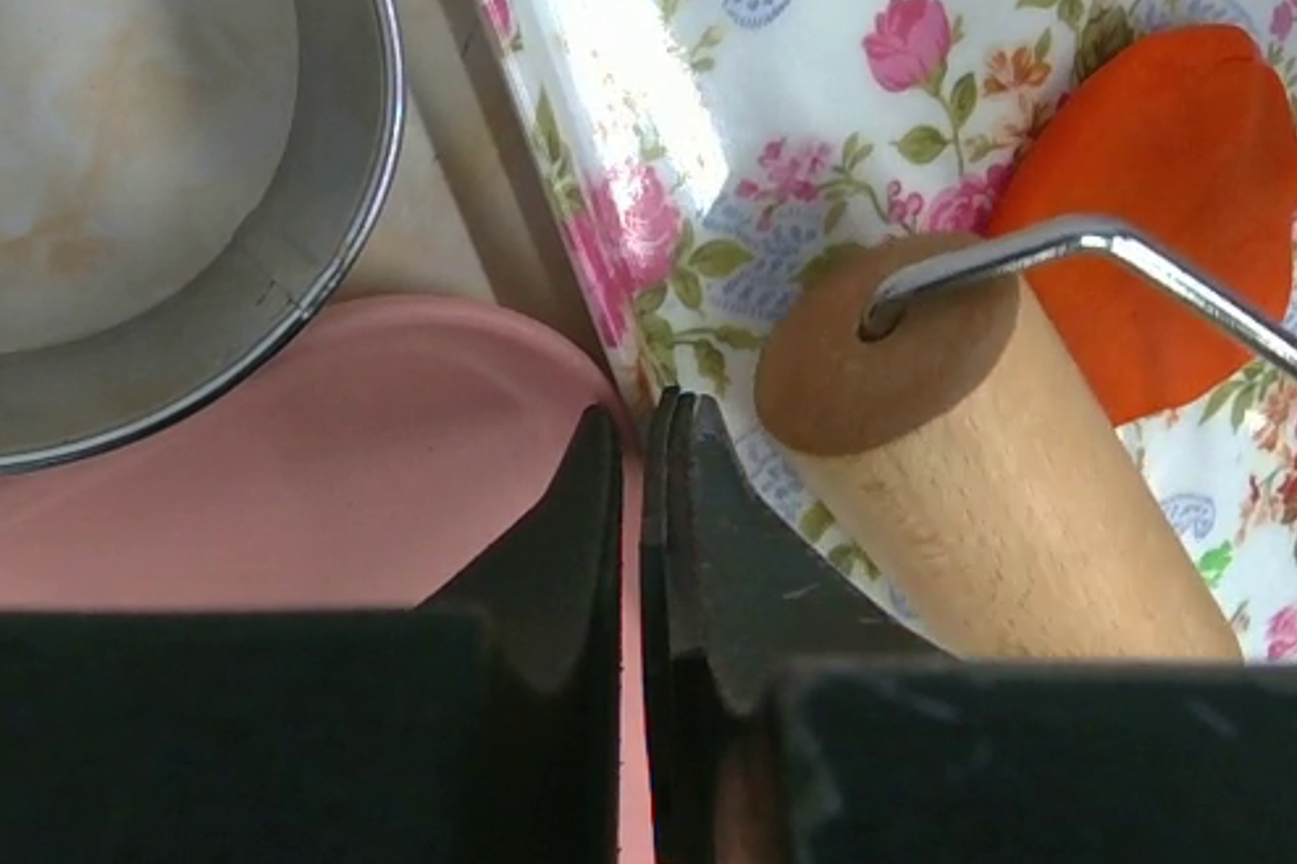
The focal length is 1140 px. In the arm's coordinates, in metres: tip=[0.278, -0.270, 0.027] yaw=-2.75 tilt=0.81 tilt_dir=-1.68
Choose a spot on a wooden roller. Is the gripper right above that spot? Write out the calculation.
Wooden roller: at (941, 429)
Where the gripper would land: (610, 398)
Offset right in the picture ≈ 0.025 m
Offset up in the picture ≈ 0.004 m
Picture right, in the arm's axes = (cos(yaw), sin(yaw)) = (cos(-2.75), sin(-2.75)) = (-0.924, -0.382)
Picture up, in the arm's axes = (-sin(yaw), cos(yaw)) = (0.382, -0.924)
Move = offset right * picture right + offset up * picture up = 0.025 * (-0.924, -0.382) + 0.004 * (0.382, -0.924) = (-0.022, -0.013) m
Target = tip + move = (0.278, -0.270) + (-0.022, -0.013) = (0.256, -0.283) m
Length of the move = sqrt((-0.022)^2 + (-0.013)^2) = 0.026 m
Lined up (within 0.02 m)? 0.026 >= 0.02, so no
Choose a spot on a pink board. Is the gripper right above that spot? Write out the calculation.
Pink board: at (321, 495)
Where the gripper would land: (610, 398)
Offset right in the picture ≈ -0.041 m
Offset up in the picture ≈ -0.007 m
Picture right, in the arm's axes = (cos(yaw), sin(yaw)) = (cos(-2.75), sin(-2.75)) = (-0.924, -0.382)
Picture up, in the arm's axes = (-sin(yaw), cos(yaw)) = (0.382, -0.924)
Move = offset right * picture right + offset up * picture up = -0.041 * (-0.924, -0.382) + (-0.007) * (0.382, -0.924) = (0.035, 0.022) m
Target = tip + move = (0.278, -0.270) + (0.035, 0.022) = (0.313, -0.248) m
Length of the move = sqrt(0.035^2 + 0.022^2) = 0.041 m
Lined up (within 0.02 m)? 0.041 >= 0.02, so no
